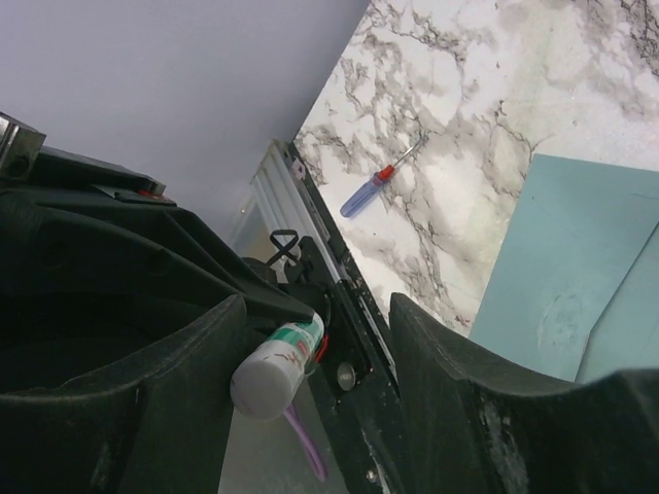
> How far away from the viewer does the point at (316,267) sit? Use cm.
51.1
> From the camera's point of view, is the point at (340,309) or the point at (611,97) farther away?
point at (340,309)
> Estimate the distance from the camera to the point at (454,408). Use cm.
6.9
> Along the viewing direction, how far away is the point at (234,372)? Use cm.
12.7
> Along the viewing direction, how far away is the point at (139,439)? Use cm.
6.8
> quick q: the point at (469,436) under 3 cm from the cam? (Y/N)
N.
